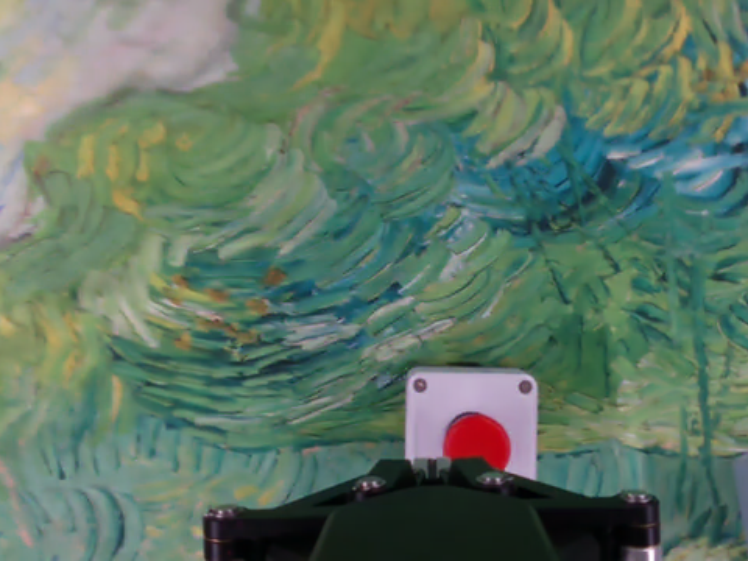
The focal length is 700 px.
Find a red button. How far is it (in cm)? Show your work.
Pixel: (477, 438)
Endpoints: (448, 432), (510, 446)
Size in the image = √((510 − 448)² + (446 − 432)²) = 64 px
Real size ≈ 3.3 cm
Depth = focal length × real size ÷ size in the image = 700 × 3.3 ÷ 64 = 36.1 cm
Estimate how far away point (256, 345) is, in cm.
44.5
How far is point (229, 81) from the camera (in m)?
0.447
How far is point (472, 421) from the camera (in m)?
0.364
